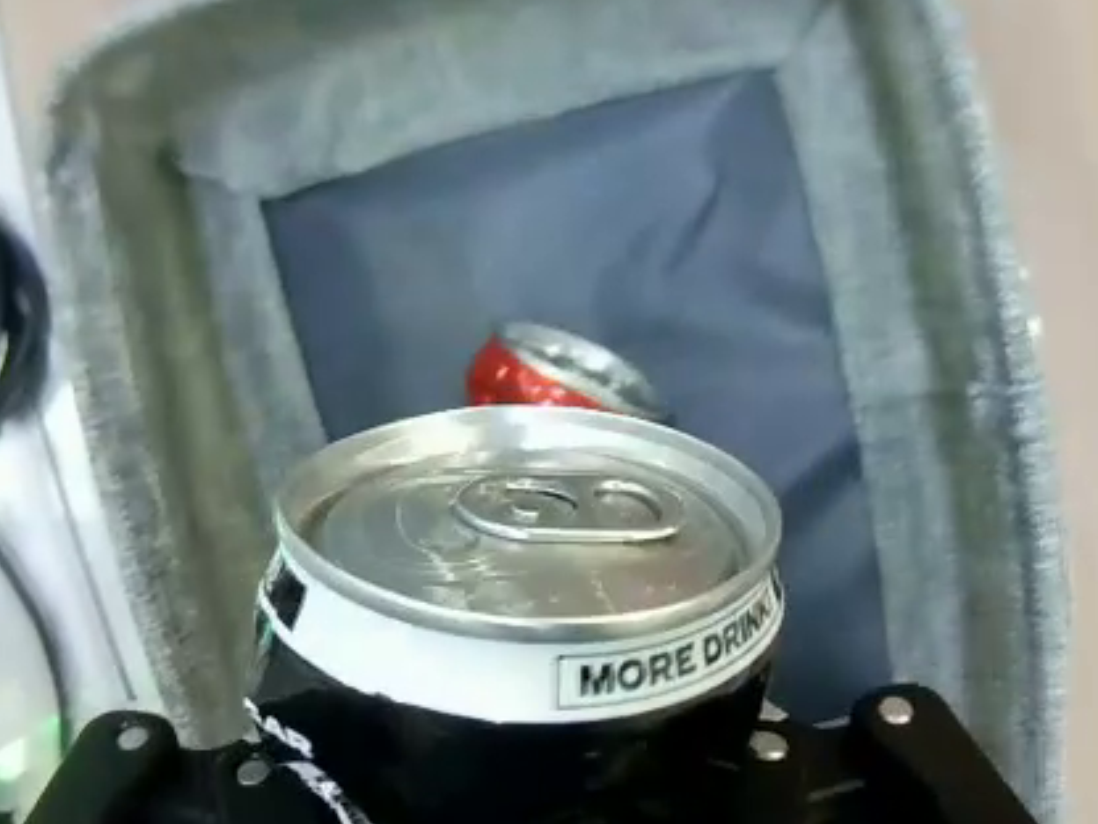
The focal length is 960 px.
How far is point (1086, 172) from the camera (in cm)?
25.7
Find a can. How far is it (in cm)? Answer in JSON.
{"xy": [523, 606], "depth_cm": 10.2}
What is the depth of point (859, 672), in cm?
27.9
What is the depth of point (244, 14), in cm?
23.1
